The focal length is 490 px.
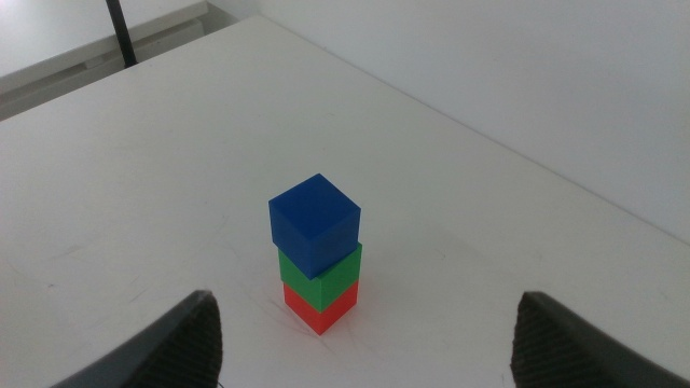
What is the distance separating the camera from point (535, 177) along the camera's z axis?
0.629 metres

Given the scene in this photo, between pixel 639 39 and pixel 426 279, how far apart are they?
31.5cm

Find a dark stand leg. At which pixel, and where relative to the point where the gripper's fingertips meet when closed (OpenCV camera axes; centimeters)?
[119,31], offset (-36.5, -29.0, 66.2)

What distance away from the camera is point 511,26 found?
0.558 m

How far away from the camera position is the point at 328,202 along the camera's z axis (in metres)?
0.381

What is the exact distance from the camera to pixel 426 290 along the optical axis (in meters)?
0.506

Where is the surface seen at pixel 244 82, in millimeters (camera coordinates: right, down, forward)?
(-147, -164, 717)

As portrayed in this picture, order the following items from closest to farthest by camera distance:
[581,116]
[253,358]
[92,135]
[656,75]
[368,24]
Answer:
[253,358], [656,75], [581,116], [92,135], [368,24]

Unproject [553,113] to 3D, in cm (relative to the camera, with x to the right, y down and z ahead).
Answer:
(24.8, -9.5, 58.1)

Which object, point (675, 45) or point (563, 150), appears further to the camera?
point (563, 150)

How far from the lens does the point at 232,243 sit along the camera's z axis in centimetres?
52.7

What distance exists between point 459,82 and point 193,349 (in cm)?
61.0

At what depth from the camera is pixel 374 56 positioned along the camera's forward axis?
73.3 centimetres

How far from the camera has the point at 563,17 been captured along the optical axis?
0.513 m

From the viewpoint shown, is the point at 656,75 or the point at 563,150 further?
the point at 563,150

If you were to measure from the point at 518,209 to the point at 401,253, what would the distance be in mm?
164

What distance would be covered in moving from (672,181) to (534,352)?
0.529 meters

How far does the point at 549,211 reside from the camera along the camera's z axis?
591mm
